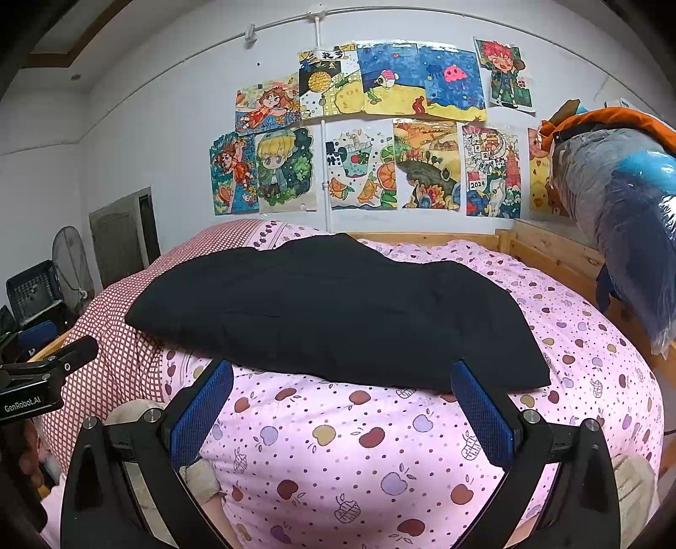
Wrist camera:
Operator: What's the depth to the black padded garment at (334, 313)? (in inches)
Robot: 9.9in
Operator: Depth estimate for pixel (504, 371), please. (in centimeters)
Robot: 20.4cm
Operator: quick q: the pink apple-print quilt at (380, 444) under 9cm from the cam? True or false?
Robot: False
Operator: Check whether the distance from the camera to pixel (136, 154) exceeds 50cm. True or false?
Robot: True
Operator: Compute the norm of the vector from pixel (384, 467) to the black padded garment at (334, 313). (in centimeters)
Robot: 15.0cm
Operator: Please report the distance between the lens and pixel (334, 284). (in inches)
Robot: 11.5in
